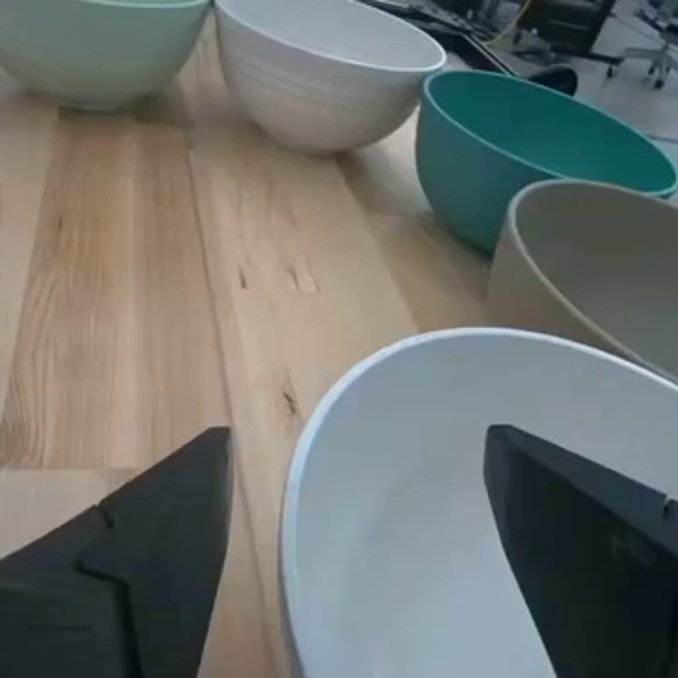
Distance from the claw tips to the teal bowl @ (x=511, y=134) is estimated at 35.7 cm.
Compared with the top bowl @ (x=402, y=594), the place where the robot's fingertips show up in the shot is higher.
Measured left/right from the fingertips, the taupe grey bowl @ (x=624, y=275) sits 14.2 cm right.
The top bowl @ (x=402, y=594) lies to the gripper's right.
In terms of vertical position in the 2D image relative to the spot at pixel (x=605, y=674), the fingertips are further up.
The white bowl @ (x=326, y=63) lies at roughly 33.1 cm from the camera.
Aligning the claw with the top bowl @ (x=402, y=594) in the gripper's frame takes 1.9 cm right and 7.5 cm down.
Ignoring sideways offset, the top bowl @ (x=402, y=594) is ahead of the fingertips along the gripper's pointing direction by 4.4 cm.
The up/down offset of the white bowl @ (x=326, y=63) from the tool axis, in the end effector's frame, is 8.1 cm up.
